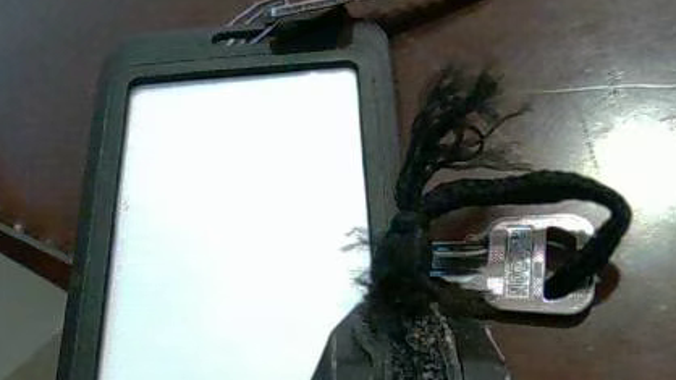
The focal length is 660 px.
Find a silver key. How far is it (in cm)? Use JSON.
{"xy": [503, 266], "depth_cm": 11.7}
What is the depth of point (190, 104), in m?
0.15
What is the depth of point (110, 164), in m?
0.14
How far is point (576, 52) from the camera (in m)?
0.14
